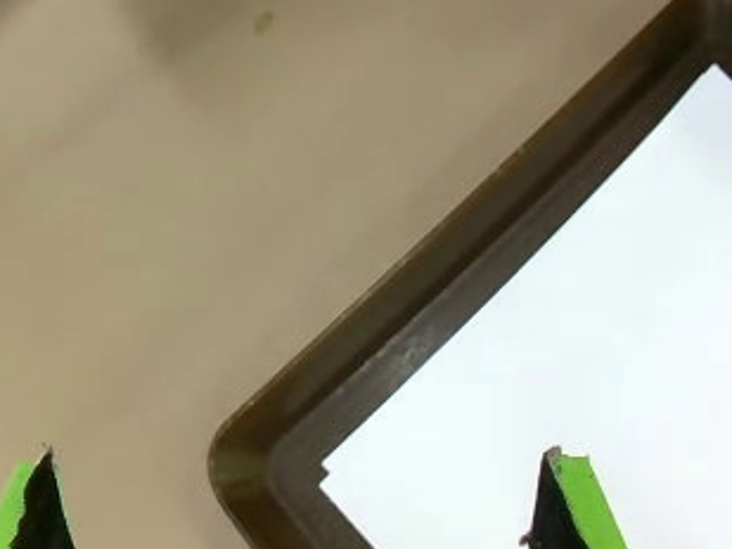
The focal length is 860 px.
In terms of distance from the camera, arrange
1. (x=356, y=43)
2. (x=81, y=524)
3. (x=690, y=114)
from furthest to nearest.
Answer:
(x=356, y=43) > (x=81, y=524) > (x=690, y=114)

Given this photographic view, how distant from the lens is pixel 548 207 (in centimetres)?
43.9

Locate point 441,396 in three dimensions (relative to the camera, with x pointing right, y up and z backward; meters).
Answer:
(0.039, -0.062, -0.429)

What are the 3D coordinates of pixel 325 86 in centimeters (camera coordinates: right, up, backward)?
(-2.3, 11.2, -50.2)

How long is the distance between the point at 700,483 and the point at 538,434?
0.084 metres

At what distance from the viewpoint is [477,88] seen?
18.70 inches

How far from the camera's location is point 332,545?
42.3 centimetres

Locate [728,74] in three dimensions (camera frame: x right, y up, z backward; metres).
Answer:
(0.199, 0.106, -0.430)

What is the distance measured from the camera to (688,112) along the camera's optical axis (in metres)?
0.432

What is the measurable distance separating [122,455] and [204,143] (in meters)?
0.196

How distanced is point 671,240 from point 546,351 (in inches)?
3.38

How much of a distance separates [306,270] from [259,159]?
3.07 inches

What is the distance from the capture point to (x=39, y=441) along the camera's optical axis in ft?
1.609

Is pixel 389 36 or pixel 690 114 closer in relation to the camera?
pixel 690 114

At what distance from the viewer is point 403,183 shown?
1.549 ft

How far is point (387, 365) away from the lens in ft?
1.446

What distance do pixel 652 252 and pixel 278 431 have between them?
0.700ft

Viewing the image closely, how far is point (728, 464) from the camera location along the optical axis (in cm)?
38.1

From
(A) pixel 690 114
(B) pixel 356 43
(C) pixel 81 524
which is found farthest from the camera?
(B) pixel 356 43

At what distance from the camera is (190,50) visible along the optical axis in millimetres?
539

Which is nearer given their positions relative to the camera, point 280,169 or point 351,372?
point 351,372

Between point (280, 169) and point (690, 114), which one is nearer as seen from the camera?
point (690, 114)

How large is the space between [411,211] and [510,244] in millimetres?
60
